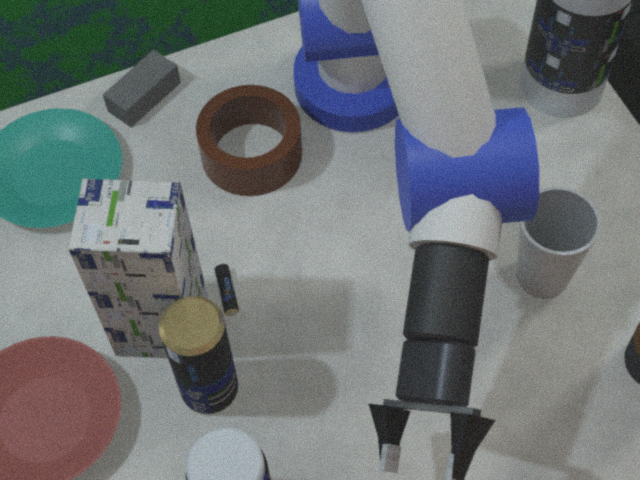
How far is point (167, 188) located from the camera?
2.835 ft

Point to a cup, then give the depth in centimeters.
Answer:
(555,231), 101.6 centimeters

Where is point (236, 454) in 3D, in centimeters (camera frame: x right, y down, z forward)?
(-6.3, 16.3, 82.7)

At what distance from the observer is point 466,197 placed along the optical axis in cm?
86.5

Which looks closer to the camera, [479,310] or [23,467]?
[479,310]

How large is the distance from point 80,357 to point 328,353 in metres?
0.226

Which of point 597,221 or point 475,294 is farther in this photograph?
point 597,221

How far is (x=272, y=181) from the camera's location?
1081mm

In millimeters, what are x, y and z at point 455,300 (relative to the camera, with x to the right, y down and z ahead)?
(106, 48, 855)

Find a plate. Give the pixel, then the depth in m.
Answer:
(54, 408), 0.979 m

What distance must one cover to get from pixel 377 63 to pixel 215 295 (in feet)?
0.926

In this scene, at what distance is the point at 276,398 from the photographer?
3.224 feet

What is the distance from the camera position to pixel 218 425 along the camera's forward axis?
3.186ft

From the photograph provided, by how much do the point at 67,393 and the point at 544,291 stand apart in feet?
1.468

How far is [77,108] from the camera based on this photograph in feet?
3.795

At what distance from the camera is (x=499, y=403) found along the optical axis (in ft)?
3.199

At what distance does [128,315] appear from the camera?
93.2 cm

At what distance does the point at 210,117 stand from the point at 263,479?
402 millimetres

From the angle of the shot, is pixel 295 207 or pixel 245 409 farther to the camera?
pixel 295 207
